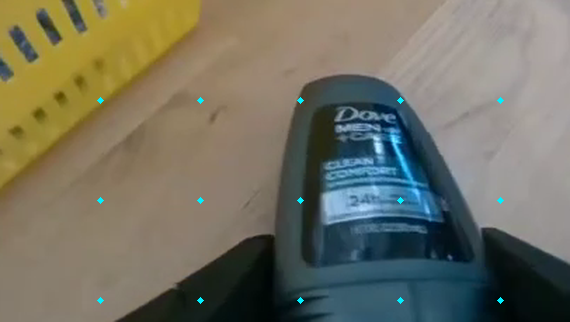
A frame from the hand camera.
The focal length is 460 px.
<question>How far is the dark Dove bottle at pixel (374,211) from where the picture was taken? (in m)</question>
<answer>0.09 m</answer>
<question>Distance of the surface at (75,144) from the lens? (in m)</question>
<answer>0.15 m</answer>
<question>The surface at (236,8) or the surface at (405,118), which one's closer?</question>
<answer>The surface at (405,118)</answer>
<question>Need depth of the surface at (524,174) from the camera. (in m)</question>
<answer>0.13 m</answer>
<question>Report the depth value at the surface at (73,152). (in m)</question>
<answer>0.15 m</answer>
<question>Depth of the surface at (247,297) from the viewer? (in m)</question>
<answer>0.08 m</answer>
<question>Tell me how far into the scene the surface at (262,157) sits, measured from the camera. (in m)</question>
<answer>0.14 m</answer>
